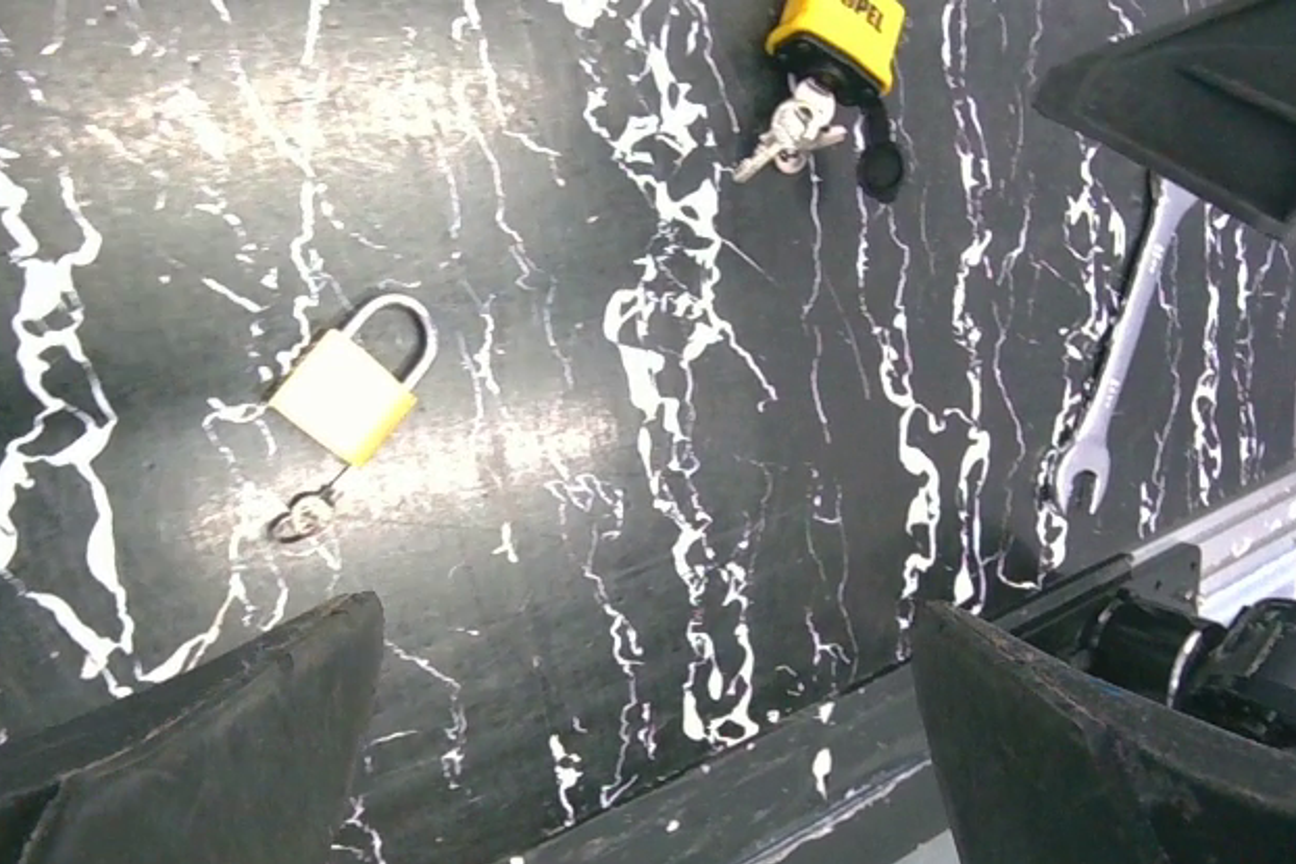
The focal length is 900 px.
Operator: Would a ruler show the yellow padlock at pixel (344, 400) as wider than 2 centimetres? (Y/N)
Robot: Y.
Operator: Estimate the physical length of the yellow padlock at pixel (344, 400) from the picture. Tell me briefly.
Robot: It comes to about 5.8 centimetres.
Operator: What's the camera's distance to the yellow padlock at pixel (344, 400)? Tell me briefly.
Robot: About 28.7 centimetres from the camera.
